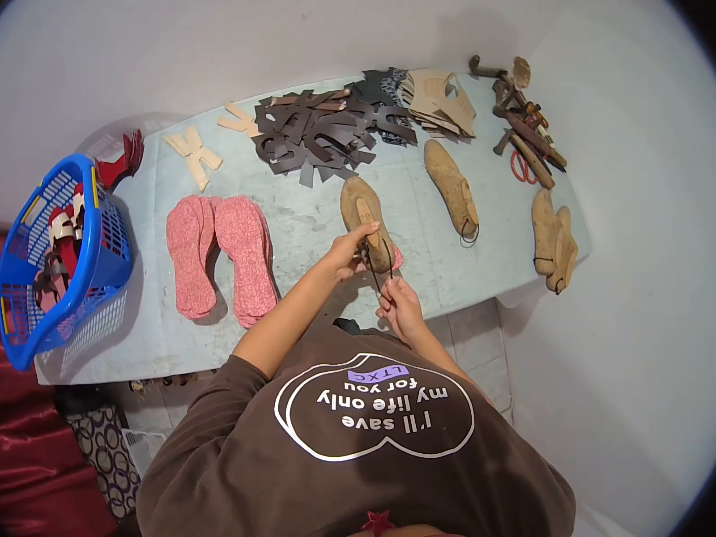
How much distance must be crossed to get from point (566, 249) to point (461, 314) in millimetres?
821

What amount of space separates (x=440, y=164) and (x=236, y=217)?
0.466 meters

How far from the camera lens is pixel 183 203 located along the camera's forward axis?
0.505 m

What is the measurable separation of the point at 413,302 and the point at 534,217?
477 millimetres

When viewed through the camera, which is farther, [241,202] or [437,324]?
[437,324]

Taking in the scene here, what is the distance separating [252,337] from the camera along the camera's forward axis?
14.19 inches

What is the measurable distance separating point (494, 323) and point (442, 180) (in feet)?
3.488

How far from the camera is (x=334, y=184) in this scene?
606 mm

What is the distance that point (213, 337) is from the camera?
1.734 feet

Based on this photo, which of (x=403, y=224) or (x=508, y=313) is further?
(x=508, y=313)

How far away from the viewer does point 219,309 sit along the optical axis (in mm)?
539

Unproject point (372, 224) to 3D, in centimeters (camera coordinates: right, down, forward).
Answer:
(2.3, -7.2, 44.9)

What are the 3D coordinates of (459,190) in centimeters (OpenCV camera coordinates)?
(22.5, -17.0, 56.4)

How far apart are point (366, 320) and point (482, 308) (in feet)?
3.310

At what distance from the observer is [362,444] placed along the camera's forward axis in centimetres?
16.7

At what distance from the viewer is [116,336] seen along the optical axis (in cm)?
49.2

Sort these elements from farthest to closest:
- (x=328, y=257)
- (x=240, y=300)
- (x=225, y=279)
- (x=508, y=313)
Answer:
(x=508, y=313), (x=225, y=279), (x=240, y=300), (x=328, y=257)

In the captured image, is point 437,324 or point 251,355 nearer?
point 251,355

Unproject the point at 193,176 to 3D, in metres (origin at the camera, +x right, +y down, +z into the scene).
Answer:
(-0.408, -0.233, 0.575)

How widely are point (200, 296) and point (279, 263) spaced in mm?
181

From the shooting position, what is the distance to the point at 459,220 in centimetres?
59.2

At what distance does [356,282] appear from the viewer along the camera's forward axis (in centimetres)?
57.9

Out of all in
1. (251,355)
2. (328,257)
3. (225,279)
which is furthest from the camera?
(225,279)
